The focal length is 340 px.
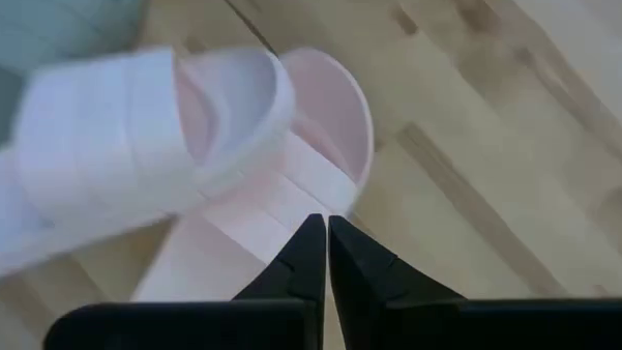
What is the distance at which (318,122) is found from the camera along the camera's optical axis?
0.737 feet

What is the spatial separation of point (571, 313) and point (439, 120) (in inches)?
8.64

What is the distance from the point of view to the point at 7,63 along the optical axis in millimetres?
183

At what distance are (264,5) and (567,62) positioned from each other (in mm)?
215

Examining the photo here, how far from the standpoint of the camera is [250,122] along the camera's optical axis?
0.541ft

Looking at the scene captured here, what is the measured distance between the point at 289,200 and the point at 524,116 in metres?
0.174

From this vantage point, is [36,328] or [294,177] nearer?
[294,177]

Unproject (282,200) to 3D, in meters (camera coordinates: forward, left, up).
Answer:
(0.219, 0.019, -0.016)

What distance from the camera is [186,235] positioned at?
24.6 centimetres

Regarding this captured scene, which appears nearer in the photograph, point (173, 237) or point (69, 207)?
point (69, 207)

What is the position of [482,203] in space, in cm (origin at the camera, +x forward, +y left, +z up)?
(24.3, -12.3, -2.0)

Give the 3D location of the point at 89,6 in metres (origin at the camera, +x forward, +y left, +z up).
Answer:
(0.209, 0.142, 0.108)

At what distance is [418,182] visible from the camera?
0.243 metres

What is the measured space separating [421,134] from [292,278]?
7.88 inches

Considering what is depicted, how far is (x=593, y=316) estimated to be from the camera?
37 millimetres

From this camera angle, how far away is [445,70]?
0.237 m

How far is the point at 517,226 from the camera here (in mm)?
243

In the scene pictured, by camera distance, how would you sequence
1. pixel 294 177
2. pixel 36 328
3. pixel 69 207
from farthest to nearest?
pixel 36 328, pixel 294 177, pixel 69 207

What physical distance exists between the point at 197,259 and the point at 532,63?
276 millimetres

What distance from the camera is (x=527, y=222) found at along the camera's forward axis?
24.2cm

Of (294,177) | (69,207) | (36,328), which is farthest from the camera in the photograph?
(36,328)

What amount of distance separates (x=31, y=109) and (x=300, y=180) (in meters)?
0.143
